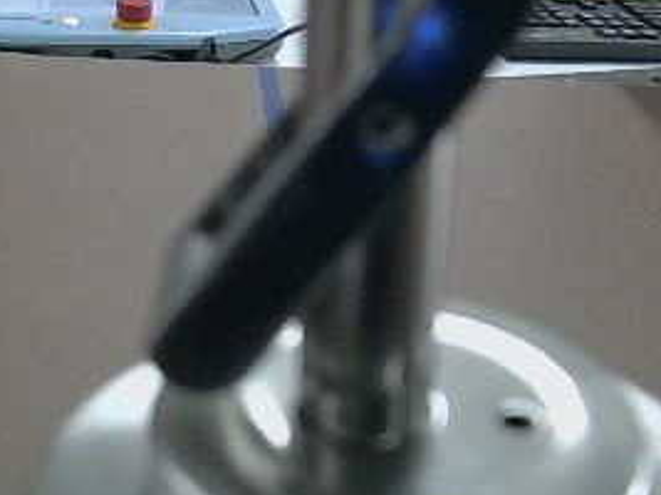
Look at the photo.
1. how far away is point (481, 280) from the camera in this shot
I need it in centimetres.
47
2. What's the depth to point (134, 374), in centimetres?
16
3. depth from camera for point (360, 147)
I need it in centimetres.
12
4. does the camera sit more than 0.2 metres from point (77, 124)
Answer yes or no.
yes
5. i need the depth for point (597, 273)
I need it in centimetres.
48
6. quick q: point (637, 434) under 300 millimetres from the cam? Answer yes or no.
yes
